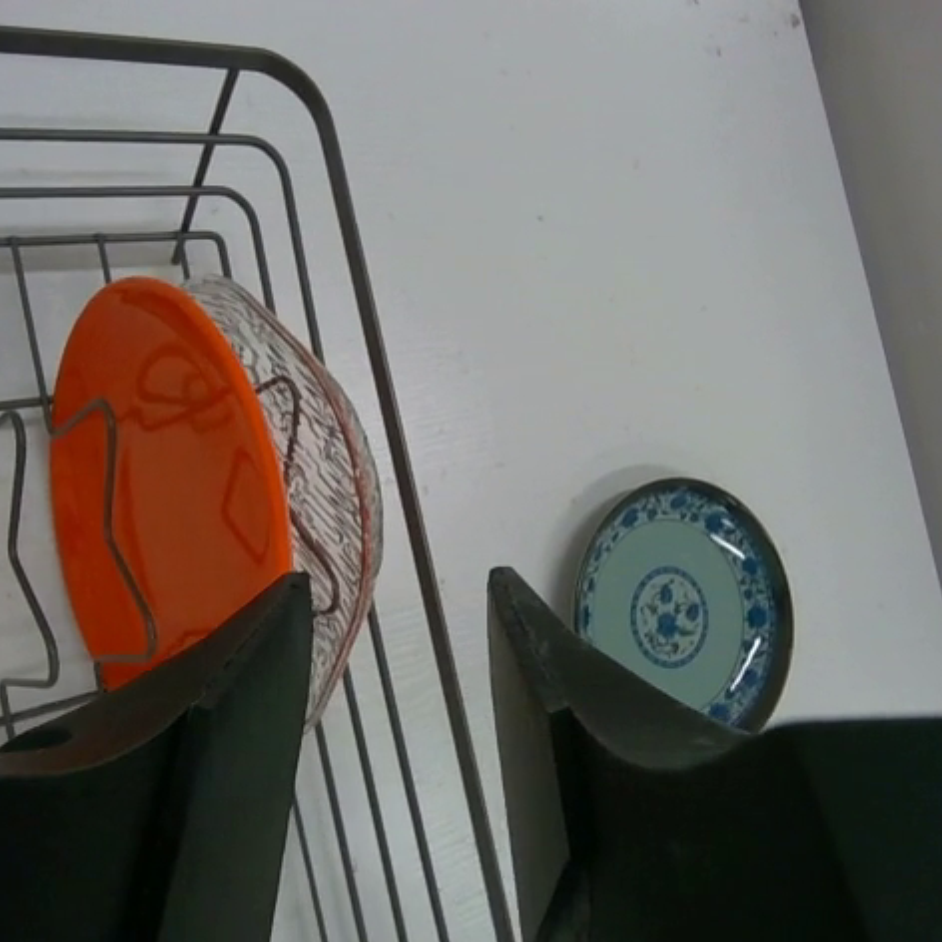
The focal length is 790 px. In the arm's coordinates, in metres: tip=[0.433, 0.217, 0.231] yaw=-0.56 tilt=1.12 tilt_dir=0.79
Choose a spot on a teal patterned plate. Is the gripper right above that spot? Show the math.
Teal patterned plate: pixel (681, 605)
Spot straight below the gripper: (220, 620)
Error right in the picture ≈ 0.247 m
Error up in the picture ≈ 0.009 m
Picture right, in the arm's axes = (cos(yaw), sin(yaw)) = (cos(-0.56), sin(-0.56)) = (0.847, -0.531)
Picture up, in the arm's axes = (-sin(yaw), cos(yaw)) = (0.531, 0.847)
Move = error right · picture right + error up · picture up = 0.247 · (0.847, -0.531) + 0.009 · (0.531, 0.847) = (0.214, -0.124) m
New position = tip + move = (0.433, 0.217) + (0.214, -0.124) = (0.647, 0.093) m
Length of the move = √(0.214² + (-0.124)²) = 0.247 m
Lined up (within 0.02 m)? 0.247 ≥ 0.02, so no
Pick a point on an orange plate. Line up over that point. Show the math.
Orange plate: pixel (166, 489)
Spot straight below the gripper: (220, 620)
Error right in the picture ≈ -0.033 m
Error up in the picture ≈ 0.034 m
Picture right, in the arm's axes = (cos(yaw), sin(yaw)) = (cos(-0.56), sin(-0.56)) = (0.847, -0.531)
Picture up, in the arm's axes = (-sin(yaw), cos(yaw)) = (0.531, 0.847)
Move = error right · picture right + error up · picture up = -0.033 · (0.847, -0.531) + 0.034 · (0.531, 0.847) = (-0.010, 0.046) m
New position = tip + move = (0.433, 0.217) + (-0.010, 0.046) = (0.423, 0.263) m
Length of the move = √((-0.010)² + 0.046²) = 0.047 m
Lined up before moving (within 0.02 m)? 0.047 ≥ 0.02, so no
